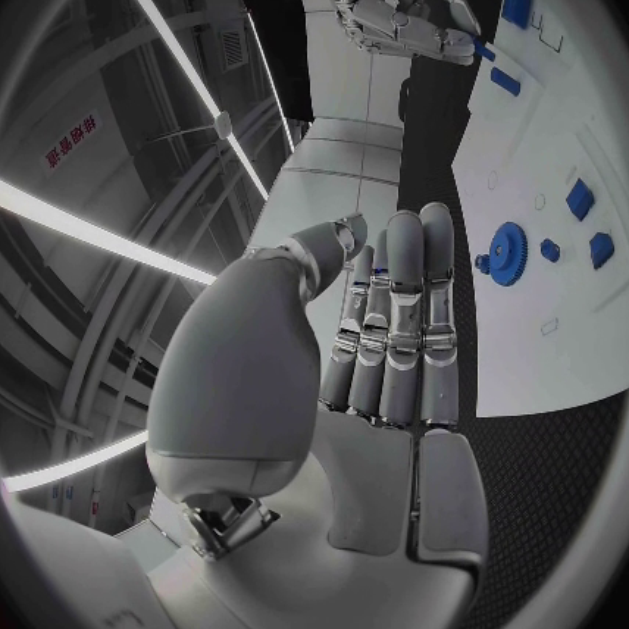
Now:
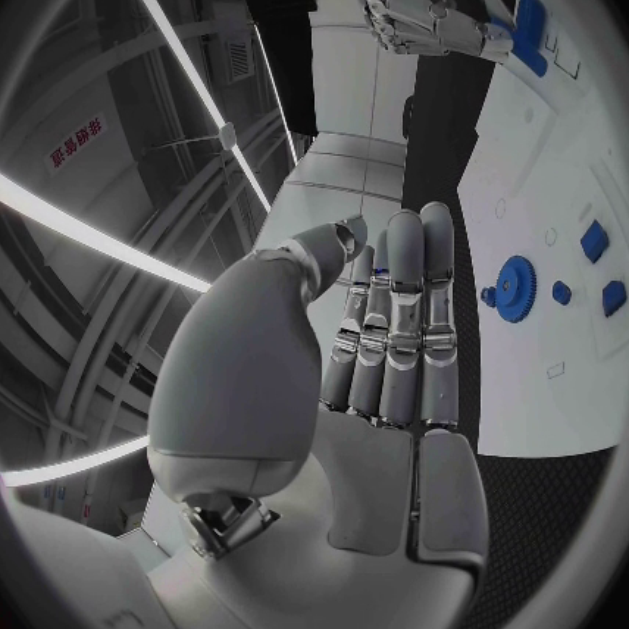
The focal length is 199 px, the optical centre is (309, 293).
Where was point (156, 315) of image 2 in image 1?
[157, 308]
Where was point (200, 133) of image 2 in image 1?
[195, 123]
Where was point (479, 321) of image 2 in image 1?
[475, 290]
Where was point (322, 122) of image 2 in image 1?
[318, 108]
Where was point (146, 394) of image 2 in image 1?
[149, 388]
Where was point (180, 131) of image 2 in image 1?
[174, 123]
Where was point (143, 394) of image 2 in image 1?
[147, 388]
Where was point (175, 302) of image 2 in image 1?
[175, 294]
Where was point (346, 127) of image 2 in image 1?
[342, 111]
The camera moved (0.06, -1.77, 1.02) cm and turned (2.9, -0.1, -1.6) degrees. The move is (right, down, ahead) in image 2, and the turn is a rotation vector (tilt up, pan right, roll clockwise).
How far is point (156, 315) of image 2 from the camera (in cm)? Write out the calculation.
Same point in image 1: (157, 308)
Lens distortion: too large to triangulate
Depth by eye ≈ 175.0 cm
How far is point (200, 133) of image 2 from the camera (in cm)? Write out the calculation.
Same point in image 1: (195, 123)
Lens distortion: too large to triangulate
Depth by eye ≈ 218.9 cm
